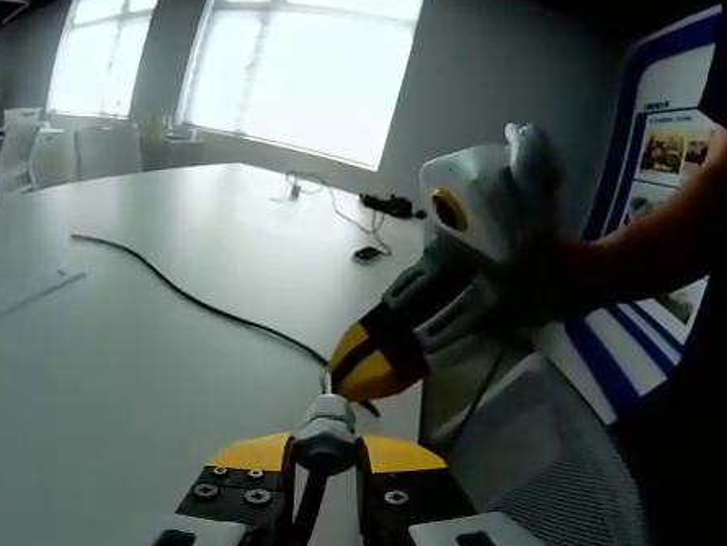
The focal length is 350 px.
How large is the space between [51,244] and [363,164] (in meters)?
2.07

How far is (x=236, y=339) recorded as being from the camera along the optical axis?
447mm

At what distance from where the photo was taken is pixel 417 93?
203.3 cm

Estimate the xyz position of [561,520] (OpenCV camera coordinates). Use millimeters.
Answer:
(168, 196, 192)

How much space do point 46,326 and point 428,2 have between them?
101.55 inches

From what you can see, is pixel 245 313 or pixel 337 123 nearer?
pixel 245 313

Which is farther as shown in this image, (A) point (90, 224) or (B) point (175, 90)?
(B) point (175, 90)

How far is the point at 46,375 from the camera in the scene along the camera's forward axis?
0.813 ft

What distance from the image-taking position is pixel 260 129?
2442 millimetres

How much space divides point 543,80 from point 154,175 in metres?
2.31

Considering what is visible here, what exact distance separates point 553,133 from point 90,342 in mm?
2453

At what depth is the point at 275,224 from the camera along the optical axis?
3.275ft

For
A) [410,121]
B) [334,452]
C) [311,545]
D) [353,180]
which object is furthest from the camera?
[353,180]

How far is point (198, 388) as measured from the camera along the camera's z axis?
1.116 feet

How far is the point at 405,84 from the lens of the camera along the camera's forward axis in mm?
2028

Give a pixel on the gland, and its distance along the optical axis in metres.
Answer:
[325, 430], 0.107 metres

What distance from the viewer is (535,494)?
0.23 meters

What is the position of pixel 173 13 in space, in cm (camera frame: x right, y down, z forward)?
(-168.4, -248.6, 220.2)
